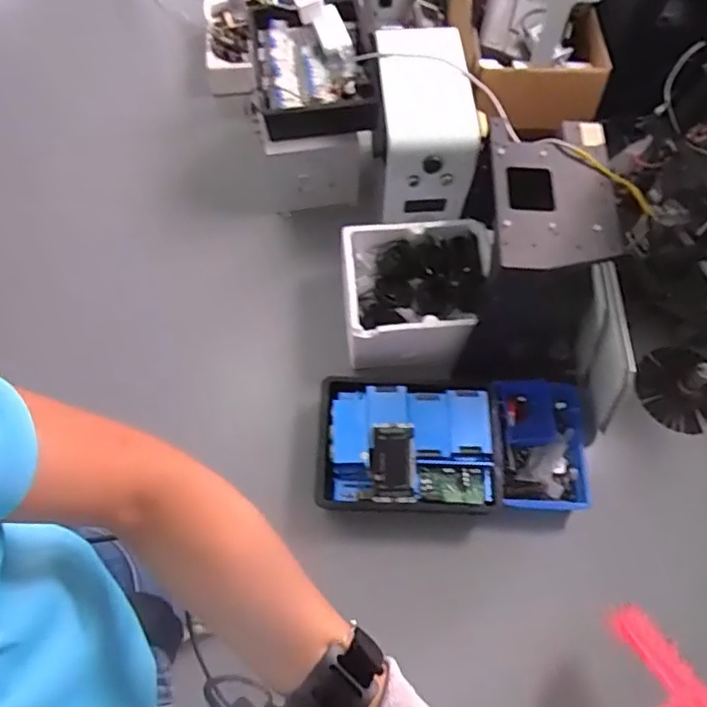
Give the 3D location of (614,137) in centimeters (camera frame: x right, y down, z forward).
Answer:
(74.7, -61.8, 167.0)

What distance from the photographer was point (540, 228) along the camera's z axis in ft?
3.457

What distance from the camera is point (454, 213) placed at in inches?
57.14

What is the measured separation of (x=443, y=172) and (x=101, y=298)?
1.085 metres

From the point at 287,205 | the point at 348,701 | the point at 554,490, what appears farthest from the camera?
the point at 287,205

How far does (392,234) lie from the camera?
1.435m

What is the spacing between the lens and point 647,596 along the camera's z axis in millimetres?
1613

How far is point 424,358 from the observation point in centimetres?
139.2

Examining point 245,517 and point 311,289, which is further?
point 311,289

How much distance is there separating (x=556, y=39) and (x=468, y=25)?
233 mm

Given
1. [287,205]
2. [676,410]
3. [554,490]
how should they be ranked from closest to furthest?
[554,490] < [676,410] < [287,205]

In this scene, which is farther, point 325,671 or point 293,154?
point 293,154

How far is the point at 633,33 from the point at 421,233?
0.779m

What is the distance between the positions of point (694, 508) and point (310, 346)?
1118 mm

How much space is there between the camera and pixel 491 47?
1.616 m

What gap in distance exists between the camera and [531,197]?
108.8 centimetres

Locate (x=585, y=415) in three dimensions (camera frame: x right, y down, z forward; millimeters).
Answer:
(561, 150, 1408)

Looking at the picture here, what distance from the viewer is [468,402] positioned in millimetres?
1298

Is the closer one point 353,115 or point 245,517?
point 245,517

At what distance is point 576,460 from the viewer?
4.270 ft

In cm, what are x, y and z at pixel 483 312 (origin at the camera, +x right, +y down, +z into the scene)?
(28.6, -9.1, 128.7)

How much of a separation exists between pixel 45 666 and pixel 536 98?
1.601m

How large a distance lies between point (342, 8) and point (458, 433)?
1186 millimetres
